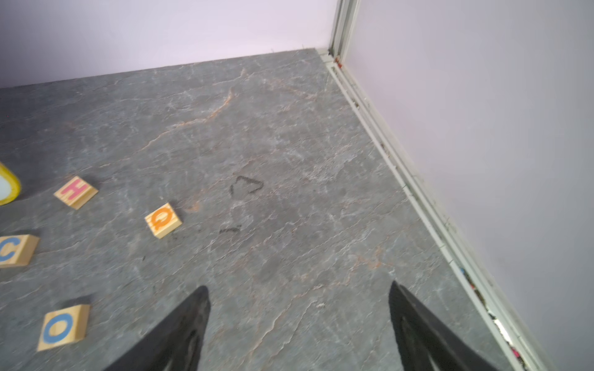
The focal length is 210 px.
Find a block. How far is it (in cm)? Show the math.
Position in the image: (161, 219)
Edges: (155, 210), (170, 232)
Size in pixels = √((170 − 155)² + (232 − 210)²) = 27 px
Physical size ≈ 3.3 cm
Depth = focal length × physical size ÷ size in pixels = 210 × 3.3 ÷ 27 = 25.7 cm
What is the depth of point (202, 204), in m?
0.295
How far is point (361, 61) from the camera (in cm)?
47.2
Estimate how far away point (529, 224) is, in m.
0.273
